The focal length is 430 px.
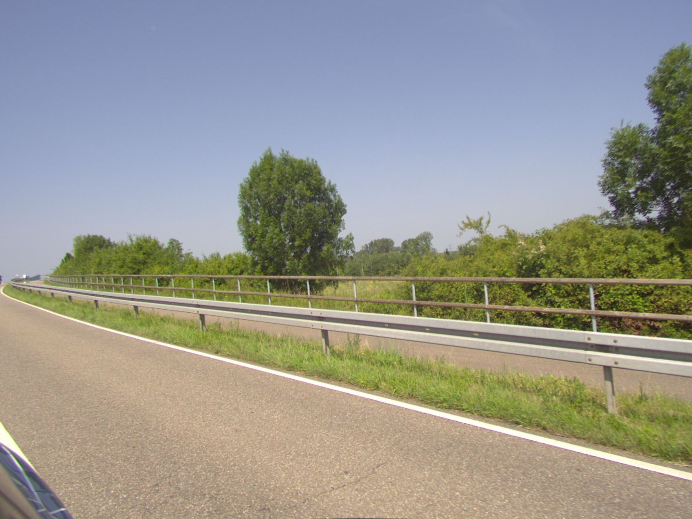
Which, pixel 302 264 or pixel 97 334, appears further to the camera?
pixel 302 264

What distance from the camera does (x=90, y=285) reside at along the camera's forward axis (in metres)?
35.0

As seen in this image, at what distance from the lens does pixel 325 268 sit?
60.4ft

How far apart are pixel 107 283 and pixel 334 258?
20.3 m

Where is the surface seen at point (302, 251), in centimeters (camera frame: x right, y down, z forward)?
(-173, -33, 1720)

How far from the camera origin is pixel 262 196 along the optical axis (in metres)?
17.2

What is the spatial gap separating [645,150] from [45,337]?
47.3ft

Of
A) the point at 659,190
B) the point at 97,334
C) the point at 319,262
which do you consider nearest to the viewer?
the point at 659,190

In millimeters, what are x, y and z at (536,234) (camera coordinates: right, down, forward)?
(4722, -595, 10459)

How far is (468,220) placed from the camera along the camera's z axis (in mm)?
11921

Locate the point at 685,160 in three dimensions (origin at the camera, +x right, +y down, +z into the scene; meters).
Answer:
(6.16, -1.74, 7.56)

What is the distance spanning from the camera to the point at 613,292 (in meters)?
8.16

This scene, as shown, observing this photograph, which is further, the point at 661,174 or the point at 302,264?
the point at 302,264

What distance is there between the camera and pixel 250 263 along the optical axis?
19.3 metres

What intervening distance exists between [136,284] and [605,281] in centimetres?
2642

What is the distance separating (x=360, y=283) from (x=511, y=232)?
4.10 meters

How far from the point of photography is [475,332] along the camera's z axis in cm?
984

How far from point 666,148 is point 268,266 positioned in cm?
1368

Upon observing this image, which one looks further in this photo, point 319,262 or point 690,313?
point 319,262

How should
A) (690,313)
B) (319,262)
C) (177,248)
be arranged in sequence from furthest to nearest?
(177,248) > (319,262) > (690,313)

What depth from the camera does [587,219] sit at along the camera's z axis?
9.16 meters

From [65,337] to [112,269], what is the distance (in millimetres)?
20579

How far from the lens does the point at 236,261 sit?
23.9 metres
